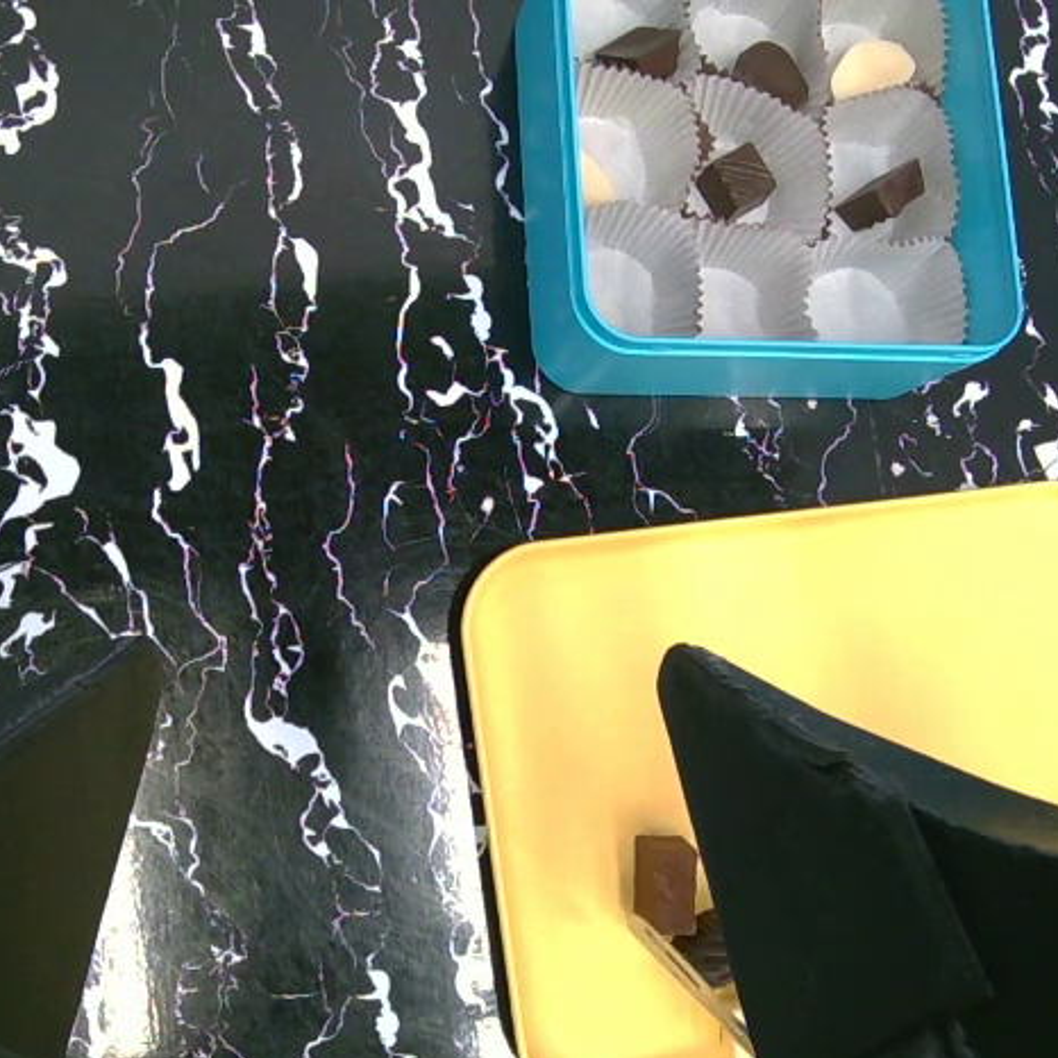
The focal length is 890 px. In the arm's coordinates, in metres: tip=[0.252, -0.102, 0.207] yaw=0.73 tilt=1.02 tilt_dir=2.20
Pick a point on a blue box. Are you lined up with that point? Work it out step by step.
Blue box: at (759, 362)
Where the gripper would land if lowered straight down: (332, 674)
Gap right in the picture: about 0.156 m
Gap up in the picture: about 0.121 m
Picture right, in the arm's axes = (cos(yaw), sin(yaw)) = (cos(0.73), sin(0.73)) = (0.745, 0.667)
Picture up, in the arm's axes = (-sin(yaw), cos(yaw)) = (-0.667, 0.745)
Move = gap right * picture right + gap up * picture up = 0.156 * (0.745, 0.667) + 0.121 * (-0.667, 0.745) = (0.036, 0.194) m
New position = tip + move = (0.252, -0.102) + (0.036, 0.194) = (0.288, 0.092) m
Length of the move = sqrt(0.036^2 + 0.194^2) = 0.197 m
Lined up (within 0.02 m)? 0.197 >= 0.02, so no
